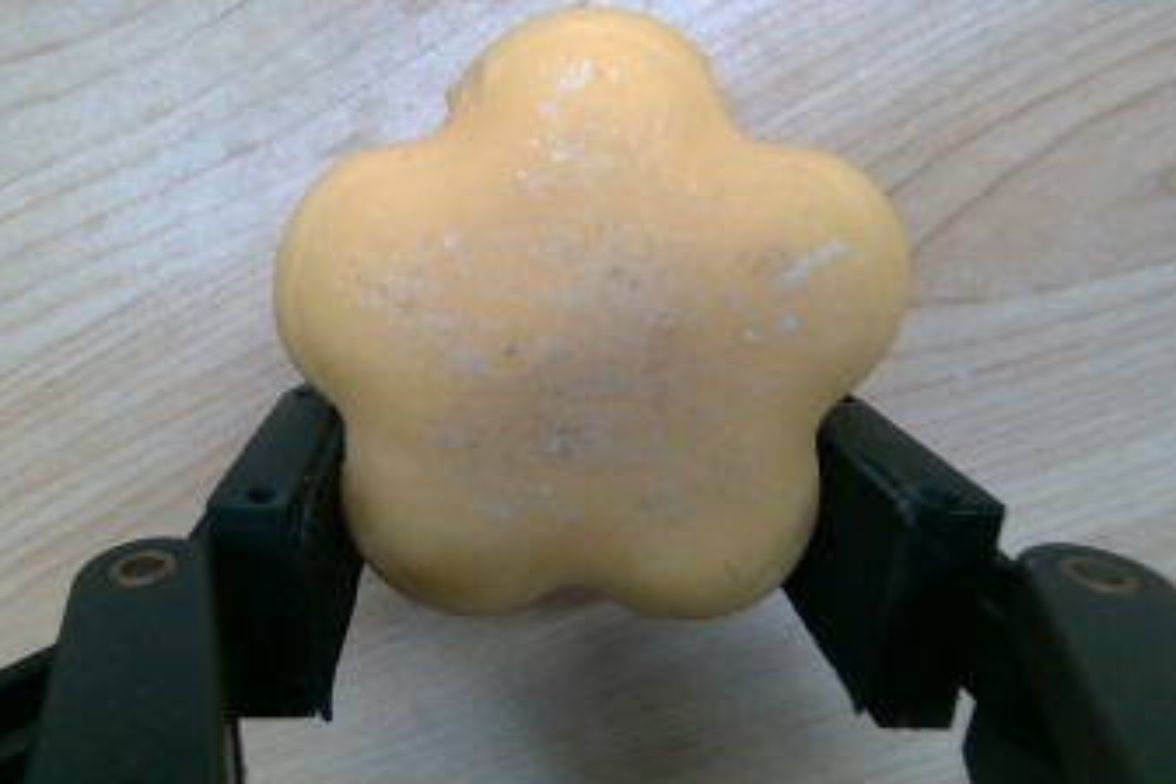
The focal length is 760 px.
Find the true width of the orange flower-shaped soap. Report lengths in inches.
=> 2.3 inches
